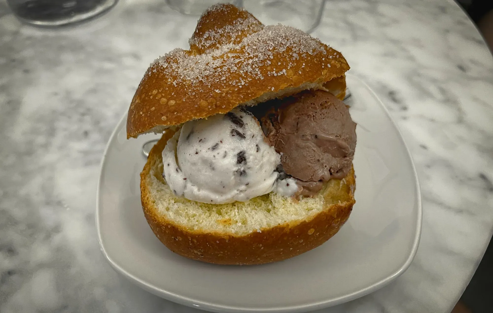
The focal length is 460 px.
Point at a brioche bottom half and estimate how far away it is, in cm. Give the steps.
Pixel: (241, 220)
Edges: (145, 214), (341, 224)
Apparent span = sqrt((341 - 145)**2 + (224 - 214)**2) = 196 px
Real span ~ 9.7 cm
Depth = focal length * real span / apparent span = 460 * 9.7 / 196 = 22.8 cm
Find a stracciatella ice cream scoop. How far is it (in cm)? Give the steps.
Pixel: (221, 160)
Edges: (162, 158), (280, 161)
Apparent span = sqrt((280 - 162)**2 + (161 - 158)**2) = 118 px
Real span ~ 5.8 cm
Depth = focal length * real span / apparent span = 460 * 5.8 / 118 = 22.6 cm
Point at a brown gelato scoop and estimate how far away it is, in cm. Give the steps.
Pixel: (311, 136)
Edges: (288, 97), (335, 177)
Apparent span = sqrt((335 - 288)**2 + (177 - 97)**2) = 93 px
Real span ~ 4.8 cm
Depth = focal length * real span / apparent span = 460 * 4.8 / 93 = 23.7 cm
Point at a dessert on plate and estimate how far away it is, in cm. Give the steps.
Pixel: (245, 142)
Edges: (245, 10), (245, 264)
Apparent span = 264 - 10 = 254 px
Real span ~ 12.7 cm
Depth = focal length * real span / apparent span = 460 * 12.7 / 254 = 23.0 cm
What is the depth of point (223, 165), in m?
0.22
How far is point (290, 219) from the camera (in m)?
0.23
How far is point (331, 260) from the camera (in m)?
0.23
